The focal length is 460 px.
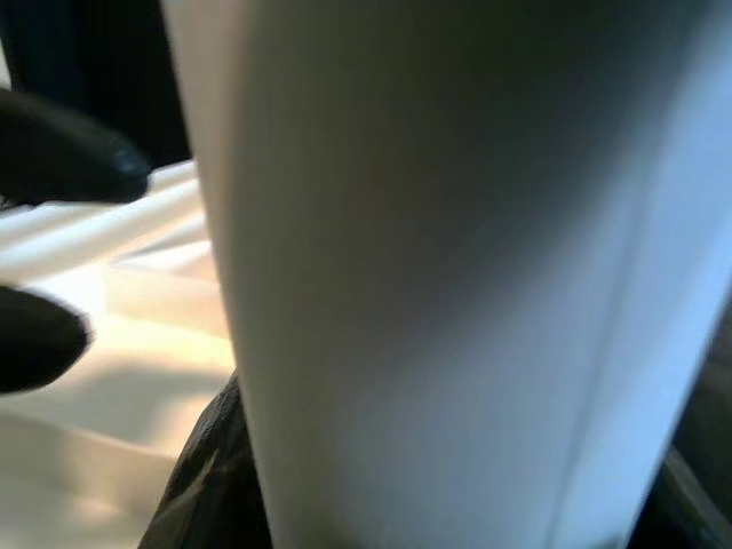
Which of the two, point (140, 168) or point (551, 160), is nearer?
point (551, 160)

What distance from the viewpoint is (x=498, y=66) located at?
35 millimetres

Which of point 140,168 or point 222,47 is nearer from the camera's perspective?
point 222,47

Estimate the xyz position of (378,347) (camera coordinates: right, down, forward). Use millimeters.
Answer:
(1, 8, 50)

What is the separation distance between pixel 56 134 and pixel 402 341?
0.10m

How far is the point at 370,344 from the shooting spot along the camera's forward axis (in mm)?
50

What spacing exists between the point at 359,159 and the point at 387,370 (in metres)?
0.02

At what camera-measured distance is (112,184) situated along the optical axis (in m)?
0.11

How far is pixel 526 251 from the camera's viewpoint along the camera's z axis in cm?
4.4

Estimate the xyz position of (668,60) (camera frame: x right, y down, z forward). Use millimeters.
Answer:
(23, -16, 35)

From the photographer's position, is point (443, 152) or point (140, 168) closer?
point (443, 152)

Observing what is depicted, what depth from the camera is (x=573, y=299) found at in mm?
47

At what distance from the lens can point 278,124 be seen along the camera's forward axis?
0.04 meters

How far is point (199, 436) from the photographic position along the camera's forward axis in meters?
0.06

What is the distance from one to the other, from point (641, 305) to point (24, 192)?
0.13 metres

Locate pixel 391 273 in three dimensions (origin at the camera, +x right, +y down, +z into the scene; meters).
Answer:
(0.003, 0.000, 0.046)

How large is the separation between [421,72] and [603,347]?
0.116ft

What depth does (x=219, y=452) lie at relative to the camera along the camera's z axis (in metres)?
0.06

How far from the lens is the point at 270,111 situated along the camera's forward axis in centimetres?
3.8

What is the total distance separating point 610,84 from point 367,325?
30mm
